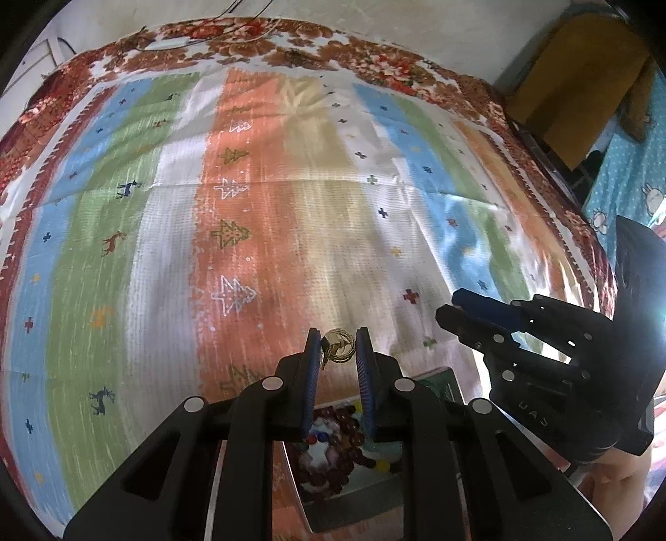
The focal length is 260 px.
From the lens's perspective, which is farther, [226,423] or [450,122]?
[450,122]

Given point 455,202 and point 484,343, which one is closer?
point 484,343

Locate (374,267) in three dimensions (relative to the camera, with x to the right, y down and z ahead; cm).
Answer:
(4.2, -0.9, 28.9)

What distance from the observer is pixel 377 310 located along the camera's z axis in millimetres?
264

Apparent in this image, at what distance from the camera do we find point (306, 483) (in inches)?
6.12

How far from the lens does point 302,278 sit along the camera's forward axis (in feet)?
0.83

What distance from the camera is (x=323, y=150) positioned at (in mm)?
353

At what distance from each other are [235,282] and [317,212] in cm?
13.0

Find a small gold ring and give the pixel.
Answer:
(339, 350)

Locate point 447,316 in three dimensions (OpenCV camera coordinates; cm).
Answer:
(7.2, 2.7, 15.5)

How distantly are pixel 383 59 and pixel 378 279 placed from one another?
2.772 ft

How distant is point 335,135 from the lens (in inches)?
15.07

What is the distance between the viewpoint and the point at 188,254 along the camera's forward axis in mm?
223

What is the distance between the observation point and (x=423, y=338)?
26.1 cm

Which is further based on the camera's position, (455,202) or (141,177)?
(455,202)

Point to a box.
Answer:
(354,505)

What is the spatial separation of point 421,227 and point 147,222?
35.1 centimetres

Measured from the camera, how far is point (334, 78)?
1.676 ft

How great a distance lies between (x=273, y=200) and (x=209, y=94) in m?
0.31
